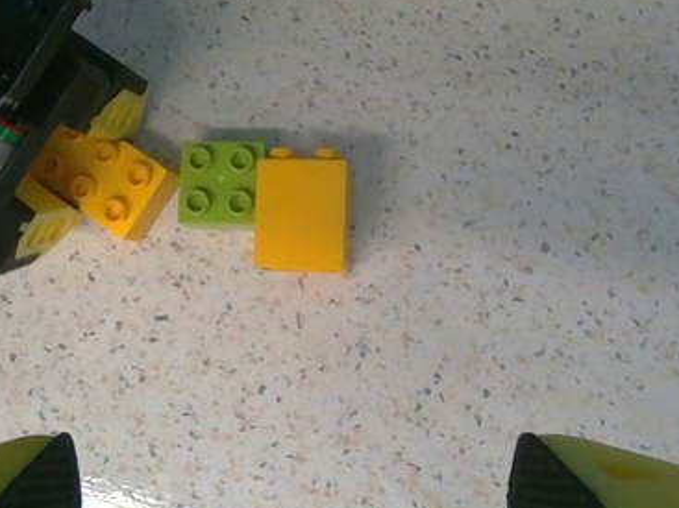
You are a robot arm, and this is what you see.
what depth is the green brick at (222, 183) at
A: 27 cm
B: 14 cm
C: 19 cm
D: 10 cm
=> A
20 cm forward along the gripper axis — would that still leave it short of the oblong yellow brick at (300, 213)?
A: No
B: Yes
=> A
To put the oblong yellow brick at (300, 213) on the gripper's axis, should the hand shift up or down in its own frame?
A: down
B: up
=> A
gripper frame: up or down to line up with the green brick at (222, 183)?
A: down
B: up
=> A
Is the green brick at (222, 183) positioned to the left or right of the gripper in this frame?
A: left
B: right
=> A
